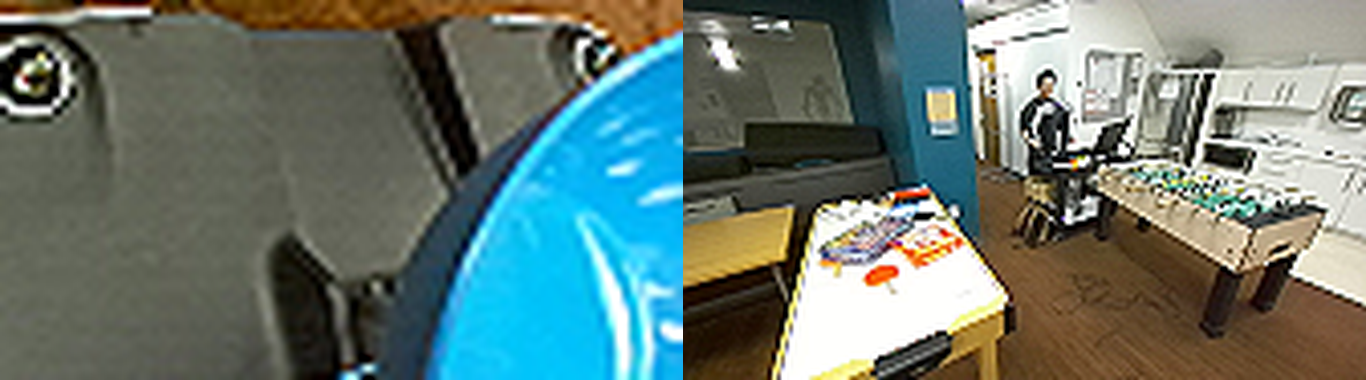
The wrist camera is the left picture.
[request] Guess how far the spot at pixel (580, 217) is from the lens. Use inches. Just the number.
[reply] 8.2
[request] Tell me how far into the scene the spot at pixel (193, 353) sits, measured from the camera. Use inches. Just the number.
[reply] 18.2
[request] How far apart are the spot at pixel (322, 315) and the spot at pixel (208, 315) in real space, point to point? Use inches. Just the number.
[reply] 3.2
